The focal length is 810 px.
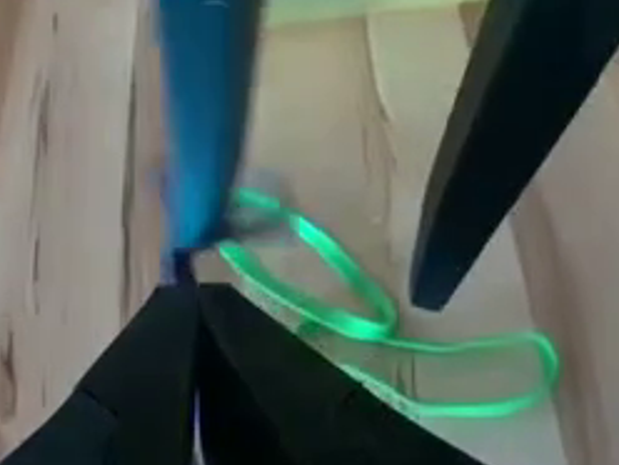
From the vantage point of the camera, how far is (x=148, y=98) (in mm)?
320

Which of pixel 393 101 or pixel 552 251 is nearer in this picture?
pixel 552 251

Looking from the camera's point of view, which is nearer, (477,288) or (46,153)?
(477,288)

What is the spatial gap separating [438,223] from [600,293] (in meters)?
0.18

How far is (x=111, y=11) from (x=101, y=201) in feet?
0.33

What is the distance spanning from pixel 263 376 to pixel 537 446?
18.7 cm

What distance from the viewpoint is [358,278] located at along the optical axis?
0.895ft

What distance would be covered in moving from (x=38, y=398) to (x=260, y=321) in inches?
7.40

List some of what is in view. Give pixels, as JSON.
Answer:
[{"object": "green band", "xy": [370, 316]}]

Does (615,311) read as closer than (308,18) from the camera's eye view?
Yes

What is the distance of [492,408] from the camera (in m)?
0.25

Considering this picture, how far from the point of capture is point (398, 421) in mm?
72

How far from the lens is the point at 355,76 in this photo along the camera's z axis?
0.32 m

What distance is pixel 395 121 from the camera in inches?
12.13

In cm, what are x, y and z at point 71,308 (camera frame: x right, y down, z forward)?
(-8.2, 2.7, 27.3)

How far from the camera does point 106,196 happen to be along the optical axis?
0.970 ft

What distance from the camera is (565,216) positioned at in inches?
11.23

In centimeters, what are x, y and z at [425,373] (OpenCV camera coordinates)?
(3.3, 4.2, 25.8)
